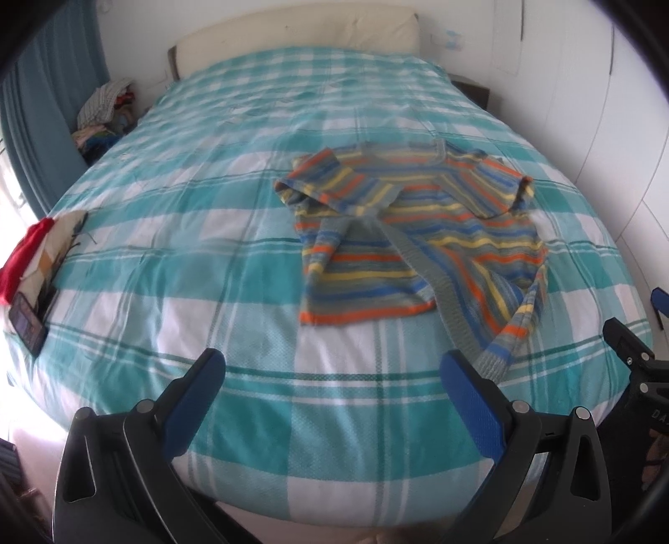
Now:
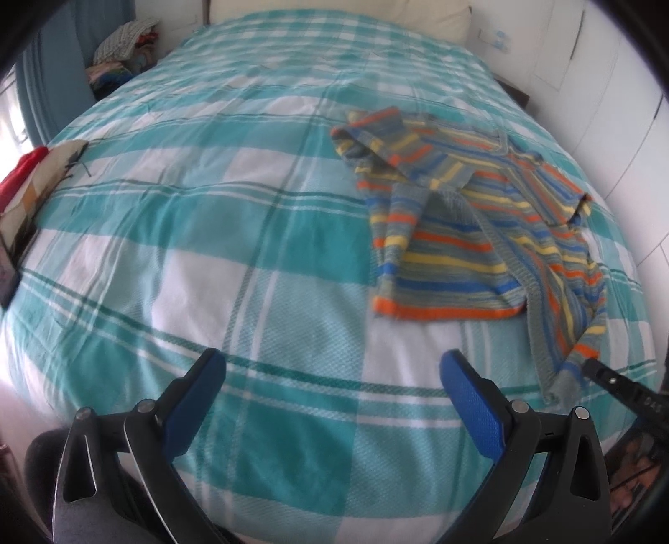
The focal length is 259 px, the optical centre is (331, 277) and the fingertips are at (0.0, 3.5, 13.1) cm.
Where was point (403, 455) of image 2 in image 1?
[329, 426]
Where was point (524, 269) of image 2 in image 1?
[435, 268]
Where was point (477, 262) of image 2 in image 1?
[392, 270]
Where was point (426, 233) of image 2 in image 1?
[346, 255]
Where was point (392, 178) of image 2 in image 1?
[325, 214]
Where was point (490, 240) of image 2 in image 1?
[399, 251]
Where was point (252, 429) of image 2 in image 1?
[223, 410]
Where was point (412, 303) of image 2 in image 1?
[328, 312]
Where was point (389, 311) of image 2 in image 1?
[309, 320]
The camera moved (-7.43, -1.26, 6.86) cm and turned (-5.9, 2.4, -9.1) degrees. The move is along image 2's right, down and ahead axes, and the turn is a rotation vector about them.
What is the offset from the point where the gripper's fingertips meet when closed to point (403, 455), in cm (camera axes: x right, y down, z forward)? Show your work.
In image 1: (329, 426)
Lens distortion: too large to triangulate
Depth ≈ 13.4 cm
Right of the camera ≈ 4.6 cm
Down from the camera ≈ 11.5 cm
Offset = (right, down, depth) - fingertips = (4.6, 11.5, 13.4) - (0.0, 3.5, 13.1) = (4.6, 8.0, 0.3) cm
Between the fingers? no
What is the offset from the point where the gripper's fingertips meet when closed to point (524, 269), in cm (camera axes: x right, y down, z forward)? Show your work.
In image 1: (435, 268)
Lens distortion: too large to triangulate
Depth ≈ 18.3 cm
Right of the camera ≈ 17.2 cm
Down from the camera ≈ -0.7 cm
Offset = (right, down, depth) - fingertips = (17.2, -0.7, 18.3) - (0.0, 3.5, 13.1) = (17.2, -4.2, 5.2) cm
Between the fingers? no
